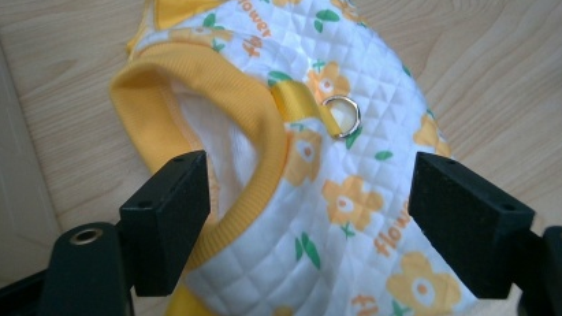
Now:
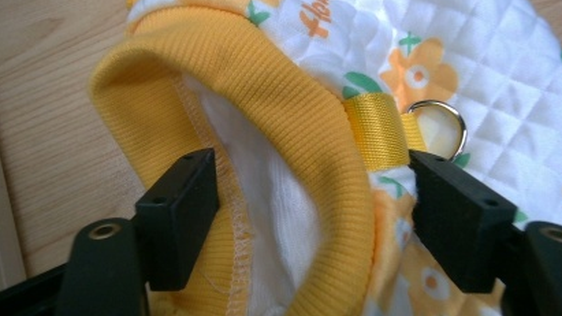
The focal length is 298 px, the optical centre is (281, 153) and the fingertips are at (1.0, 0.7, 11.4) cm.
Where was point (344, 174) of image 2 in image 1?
[269, 122]
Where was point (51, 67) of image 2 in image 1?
[68, 92]
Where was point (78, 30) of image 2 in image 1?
[88, 67]
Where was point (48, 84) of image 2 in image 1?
[66, 103]
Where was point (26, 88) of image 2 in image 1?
[50, 106]
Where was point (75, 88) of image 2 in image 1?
[87, 105]
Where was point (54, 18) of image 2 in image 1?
[69, 60]
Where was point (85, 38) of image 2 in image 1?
[93, 73]
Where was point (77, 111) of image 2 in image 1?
[89, 120]
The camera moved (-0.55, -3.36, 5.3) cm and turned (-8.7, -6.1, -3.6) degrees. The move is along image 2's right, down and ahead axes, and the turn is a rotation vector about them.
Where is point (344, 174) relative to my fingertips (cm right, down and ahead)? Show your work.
In image 1: (269, 122)
Lens distortion: small
Corrected for the turn = (269, 122) rotated by (8.7, 6.1, 3.6) degrees = (304, 75)
Parallax in y = 75 - 174 = -99 px
Pixels from centre = 75 - 153 = -78 px
Depth = (focal length × move down - pixels from centre × move ahead) / parallax = (298 × (-3.36) - (-78) × 5.3) / (-99) = (-1001.28 - (-413.4)) / (-99) = -587.88 / (-99) = 5.9 cm
Right of the camera = (x - centre x) × depth / focal length = (344 - 281) × 5.9 / 298 = 1.2 cm
Down from the camera = (y - centre y) × depth / focal length = (174 - 153) × 5.9 / 298 = 0.4 cm
From the fingertips = (right, down, depth) - fingertips = (1.2, 0.4, 5.9) - (1.0, 0.7, 11.4) = (0.2, -0.3, -5.5) cm
Would the fingertips close on that exact spot? no
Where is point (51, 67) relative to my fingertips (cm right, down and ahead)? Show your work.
In image 1: (68, 92)
Lens distortion: small
Corrected for the turn = (68, 92) rotated by (8.7, 6.1, 3.6) degrees = (110, 37)
Parallax in x = 110 - 51 = 59 px
Pixels from centre = 110 - 281 = -171 px
Depth = (focal length × move right - pixels from centre × move ahead) / parallax = (298 × (-0.55) - (-171) × 5.3) / 59 = (-163.9 - (-906.3)) / 59 = 742.4 / 59 = 12.6 cm
Right of the camera ≈ -9.9 cm
Down from the camera ≈ -3.7 cm
From the fingertips = (right, down, depth) - fingertips = (-9.9, -3.7, 12.6) - (1.0, 0.7, 11.4) = (-10.9, -4.4, 1.2) cm
Would the fingertips close on that exact spot? no
